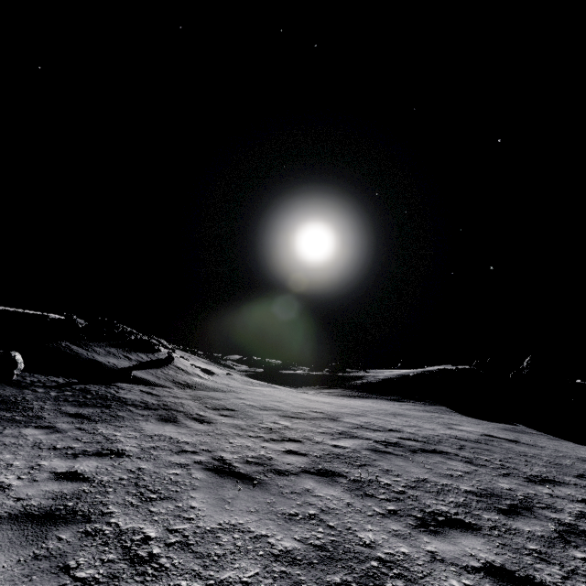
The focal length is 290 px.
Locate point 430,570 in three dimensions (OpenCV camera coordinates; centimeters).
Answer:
(151, 305, 321)

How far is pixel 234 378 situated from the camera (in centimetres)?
2259

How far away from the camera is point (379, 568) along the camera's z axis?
3162mm

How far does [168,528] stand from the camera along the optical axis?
3422 mm

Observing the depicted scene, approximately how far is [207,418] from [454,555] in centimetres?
740

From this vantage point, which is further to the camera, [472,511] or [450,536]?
[472,511]

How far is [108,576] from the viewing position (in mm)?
2650

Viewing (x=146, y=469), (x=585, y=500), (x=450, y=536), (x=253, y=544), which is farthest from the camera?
(x=585, y=500)

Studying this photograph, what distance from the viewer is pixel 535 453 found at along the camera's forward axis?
28.9 ft

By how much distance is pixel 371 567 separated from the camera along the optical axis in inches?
124

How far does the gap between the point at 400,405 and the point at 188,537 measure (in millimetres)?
15666

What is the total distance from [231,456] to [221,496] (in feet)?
5.64

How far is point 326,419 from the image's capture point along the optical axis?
10773 millimetres

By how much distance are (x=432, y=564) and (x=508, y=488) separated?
3.78 m

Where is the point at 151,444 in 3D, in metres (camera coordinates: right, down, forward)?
(-2.99, 3.20, 6.19)

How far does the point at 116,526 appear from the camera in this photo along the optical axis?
3.37 metres

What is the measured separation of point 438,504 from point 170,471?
4495 mm

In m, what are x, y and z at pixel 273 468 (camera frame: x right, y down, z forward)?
(-0.38, 3.34, 5.59)

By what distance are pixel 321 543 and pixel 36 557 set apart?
2900 millimetres

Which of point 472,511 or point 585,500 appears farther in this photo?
point 585,500

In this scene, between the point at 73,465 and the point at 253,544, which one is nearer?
the point at 253,544

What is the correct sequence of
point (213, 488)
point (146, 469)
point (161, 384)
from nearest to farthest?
point (213, 488), point (146, 469), point (161, 384)

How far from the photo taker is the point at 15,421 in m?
6.79
